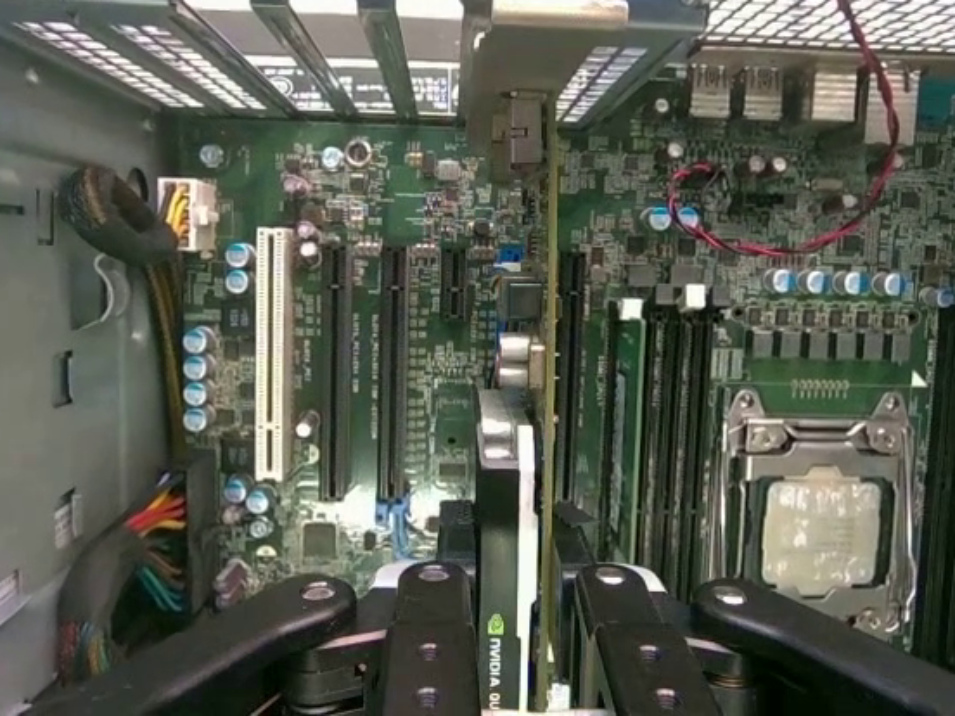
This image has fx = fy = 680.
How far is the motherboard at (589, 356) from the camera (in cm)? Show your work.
True span ≈ 27.1 cm
Endpoints: (188, 351), (937, 361)
Span in the image = sqrt((937 - 188)^2 + (361 - 351)^2) = 749 px
Depth = focal length * true span / span in the image = 680 * 27.1 / 749 = 24.6 cm
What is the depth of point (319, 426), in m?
0.241
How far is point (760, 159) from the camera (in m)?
0.229
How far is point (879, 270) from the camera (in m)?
0.248
